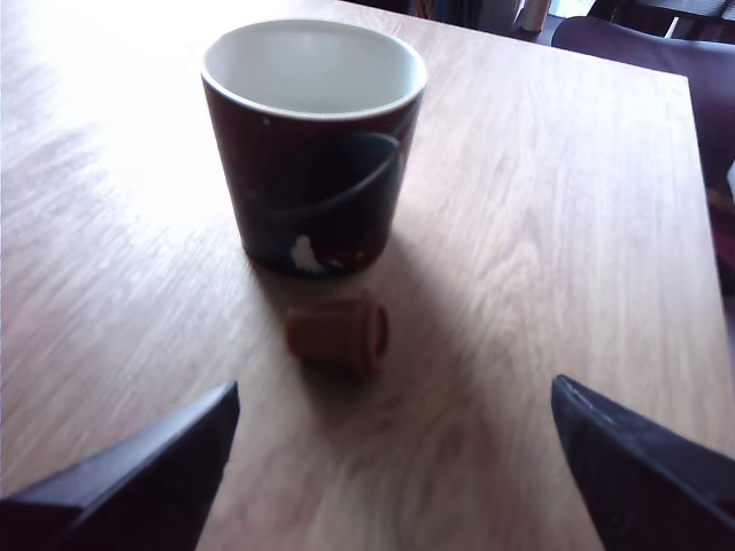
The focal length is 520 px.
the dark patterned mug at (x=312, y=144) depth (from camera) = 6.7 inches.
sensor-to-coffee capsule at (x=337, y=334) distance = 6.9 inches.
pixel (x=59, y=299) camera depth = 8.0 inches.
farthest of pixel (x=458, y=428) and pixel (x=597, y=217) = Pixel (x=597, y=217).
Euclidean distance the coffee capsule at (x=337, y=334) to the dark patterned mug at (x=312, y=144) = 2.5 inches.
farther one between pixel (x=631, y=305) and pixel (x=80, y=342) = Pixel (x=631, y=305).
